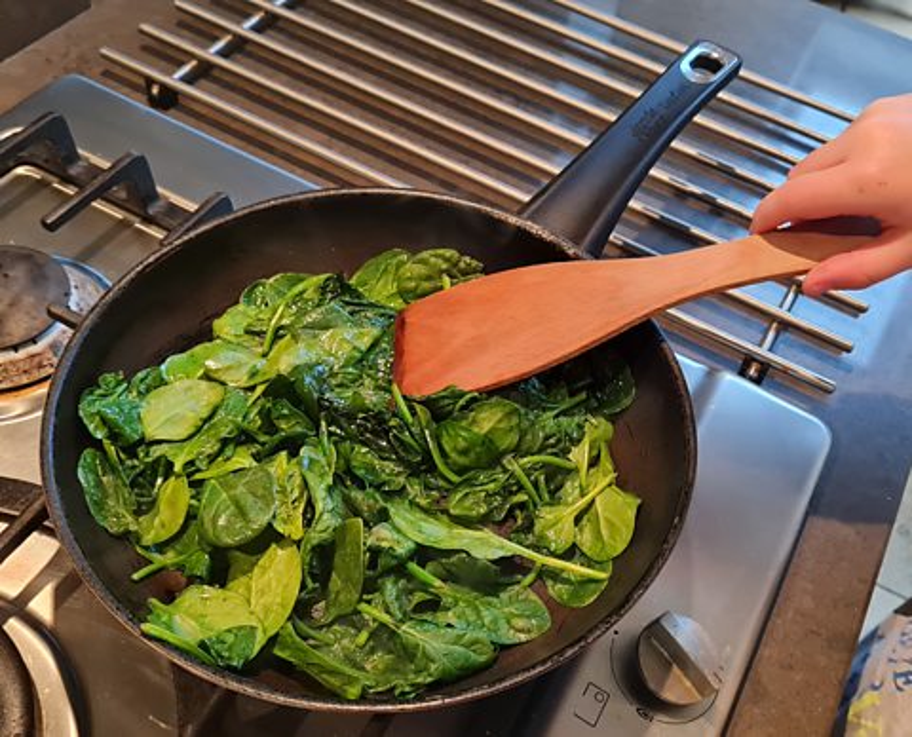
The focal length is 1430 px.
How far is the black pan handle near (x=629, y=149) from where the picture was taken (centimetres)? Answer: Measured from the camera, the black pan handle near (x=629, y=149) is 70.3 centimetres away.
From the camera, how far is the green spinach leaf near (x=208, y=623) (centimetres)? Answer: Looking through the camera, the green spinach leaf near (x=208, y=623) is about 59.1 centimetres away.
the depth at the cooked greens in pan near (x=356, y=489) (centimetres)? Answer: The depth of the cooked greens in pan near (x=356, y=489) is 65.5 centimetres.
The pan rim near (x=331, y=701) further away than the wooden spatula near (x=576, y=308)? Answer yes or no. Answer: No.
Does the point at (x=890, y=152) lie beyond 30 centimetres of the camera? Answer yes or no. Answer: Yes.
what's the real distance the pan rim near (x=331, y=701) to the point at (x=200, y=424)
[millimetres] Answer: The distance from the pan rim near (x=331, y=701) to the point at (x=200, y=424) is 159 millimetres.
